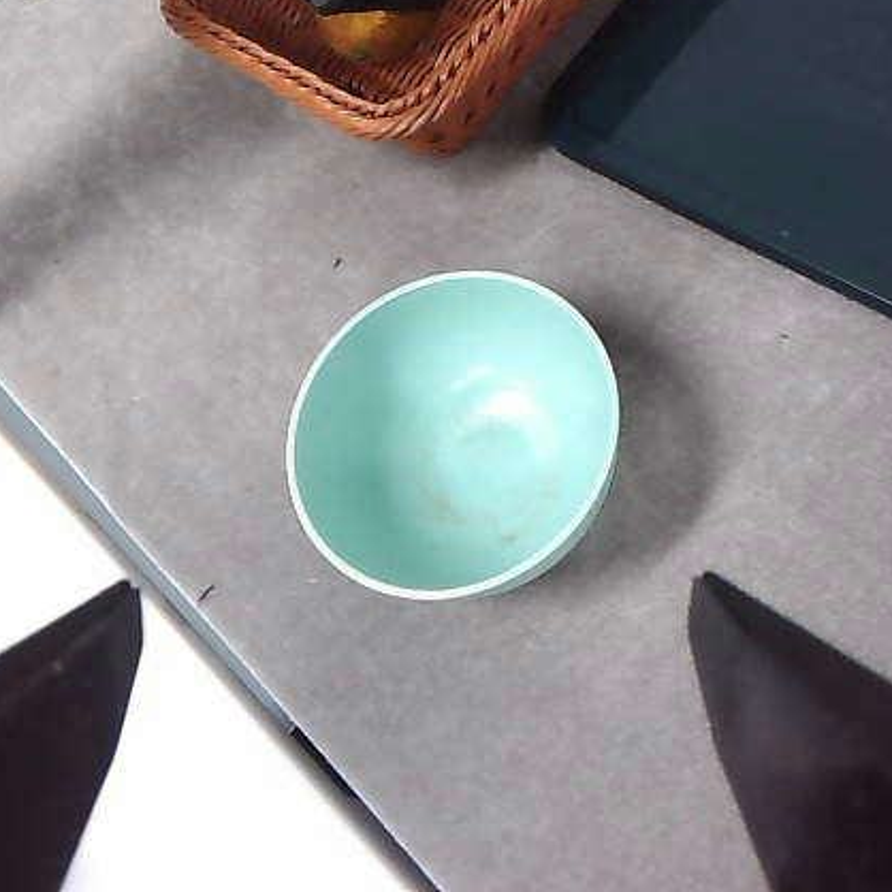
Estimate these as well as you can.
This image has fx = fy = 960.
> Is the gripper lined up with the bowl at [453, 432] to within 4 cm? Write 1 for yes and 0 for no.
0
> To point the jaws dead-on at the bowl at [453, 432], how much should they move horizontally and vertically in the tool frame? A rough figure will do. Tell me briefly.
The gripper should go 1 cm right and 9 cm down.
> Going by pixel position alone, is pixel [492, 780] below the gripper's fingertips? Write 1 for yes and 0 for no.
1.
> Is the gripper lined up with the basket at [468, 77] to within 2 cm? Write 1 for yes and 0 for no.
0
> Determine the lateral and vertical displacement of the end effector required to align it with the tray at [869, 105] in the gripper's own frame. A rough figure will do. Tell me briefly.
Shift it 18 cm right and 3 cm up.
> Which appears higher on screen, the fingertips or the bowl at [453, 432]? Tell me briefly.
The bowl at [453, 432] is higher in the 2D image.
